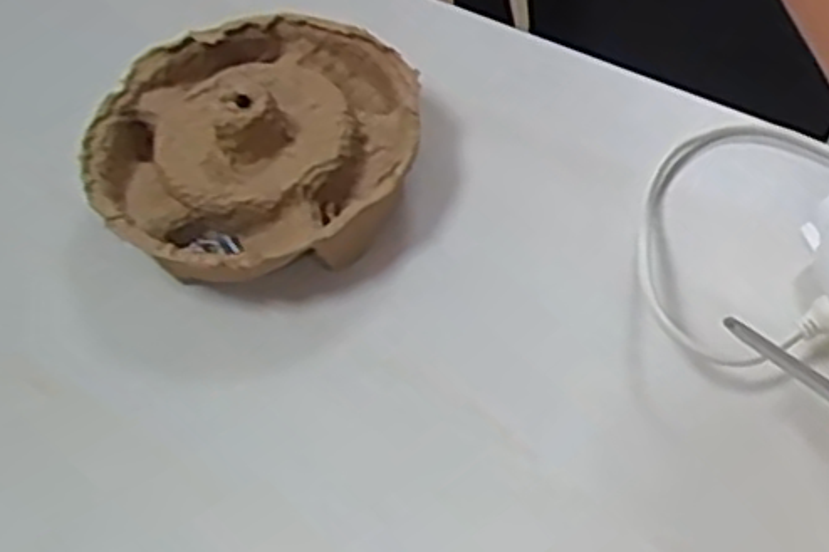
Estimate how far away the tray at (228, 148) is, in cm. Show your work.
Endpoints: (81, 144), (419, 144)
Physical size ≈ 17.4 cm
Apparent size = 419 − 81 = 338 px
Focal length ≈ 1050 px
Depth = focal length × physical size ÷ apparent size = 1050 × 17.4 ÷ 338 = 54.1 cm
